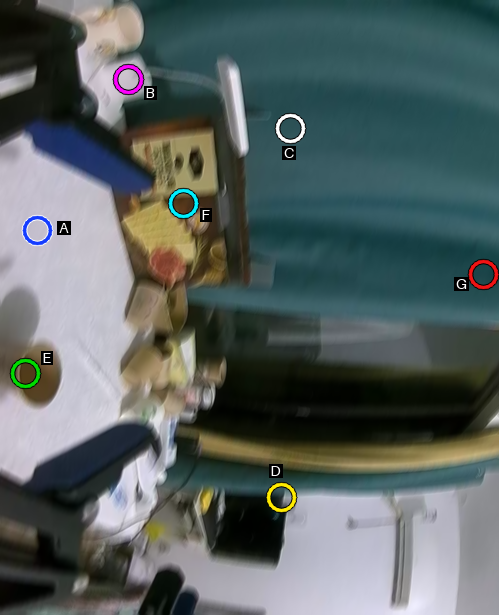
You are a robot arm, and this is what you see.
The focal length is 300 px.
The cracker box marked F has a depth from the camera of 50.0 centimeters.
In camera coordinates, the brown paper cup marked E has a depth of 29.0 centimeters.
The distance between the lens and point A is 32.8 centimeters.
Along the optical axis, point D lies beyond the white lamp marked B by 127.4 centimeters.
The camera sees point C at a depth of 49.0 centimeters.
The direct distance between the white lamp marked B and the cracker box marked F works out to 26.7 centimeters.
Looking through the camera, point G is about 55.0 centimeters away.
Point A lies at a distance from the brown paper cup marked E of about 19.6 centimeters.
